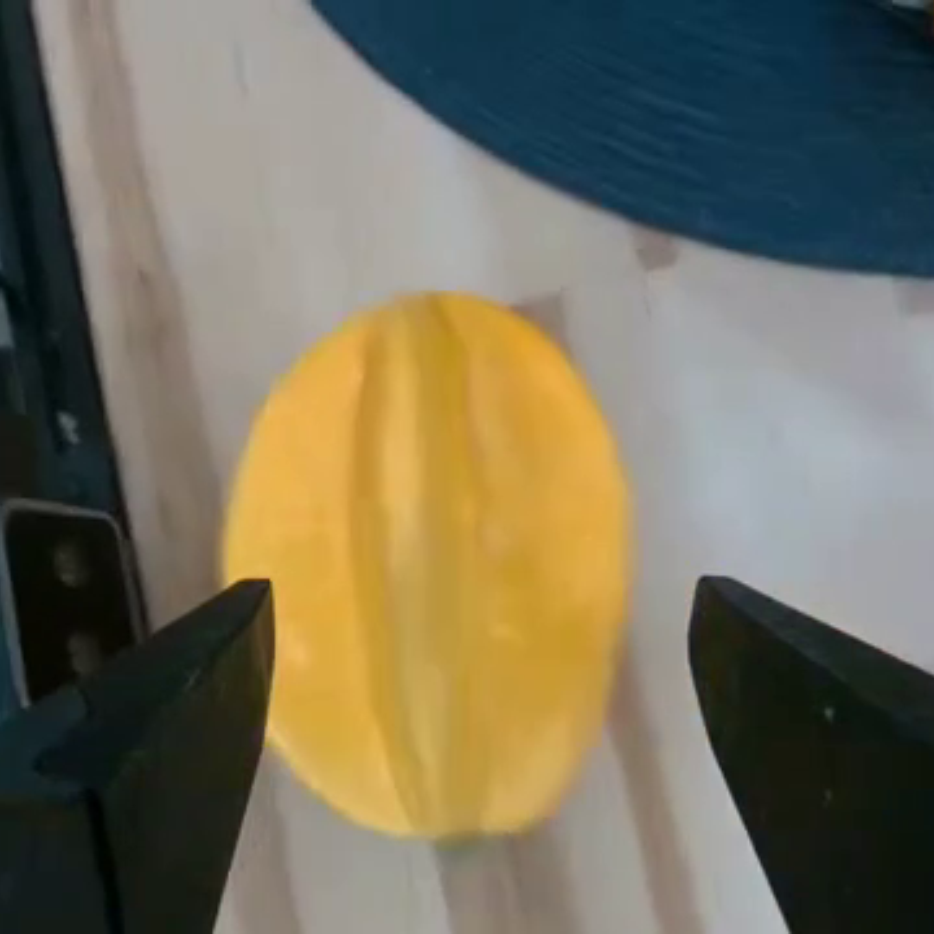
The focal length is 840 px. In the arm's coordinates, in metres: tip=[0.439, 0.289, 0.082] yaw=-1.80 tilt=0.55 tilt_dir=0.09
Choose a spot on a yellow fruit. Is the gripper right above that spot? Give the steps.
Yellow fruit: at (429, 561)
Spot straight below the gripper: (500, 610)
Offset right in the picture ≈ -0.011 m
Offset up in the picture ≈ 0.008 m
Picture right, in the arm's axes = (cos(yaw), sin(yaw)) = (cos(-1.80), sin(-1.80)) = (-0.227, -0.974)
Picture up, in the arm's axes = (-sin(yaw), cos(yaw)) = (0.974, -0.227)
Move = offset right × picture right + offset up × picture up = -0.011 × (-0.227, -0.974) + 0.008 × (0.974, -0.227) = (0.010, 0.009) m
Goal = tip + move = (0.439, 0.289) + (0.010, 0.009) = (0.449, 0.298) m
Length of the move = √(0.010² + 0.009²) = 0.013 m
Lined up (within 0.02 m)? 0.013 < 0.02, so yes
